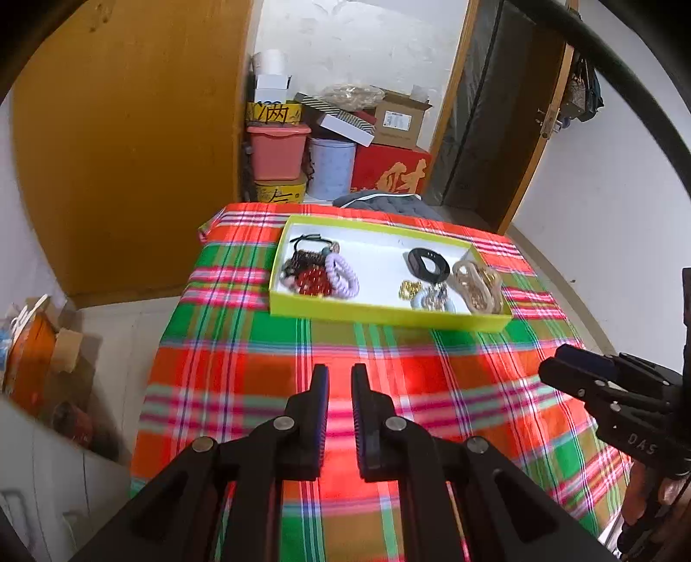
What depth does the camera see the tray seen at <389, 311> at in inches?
~10.1 inches
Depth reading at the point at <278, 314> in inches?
~10.1 inches
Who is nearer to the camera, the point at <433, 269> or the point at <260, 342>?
the point at <260, 342>
